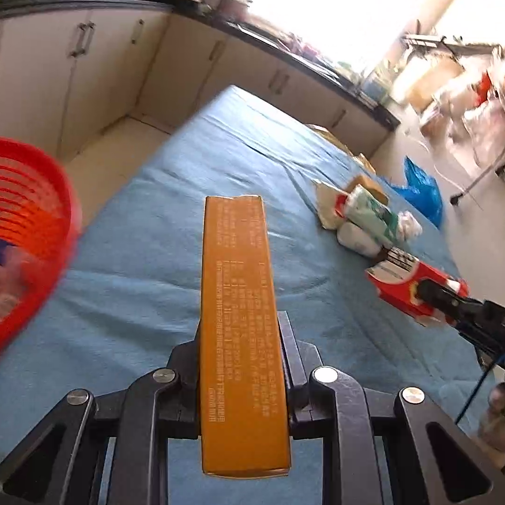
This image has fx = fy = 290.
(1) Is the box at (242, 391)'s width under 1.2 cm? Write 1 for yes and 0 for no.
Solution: 0
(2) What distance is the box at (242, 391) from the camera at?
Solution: The camera is 0.07 m from the box at (242, 391).
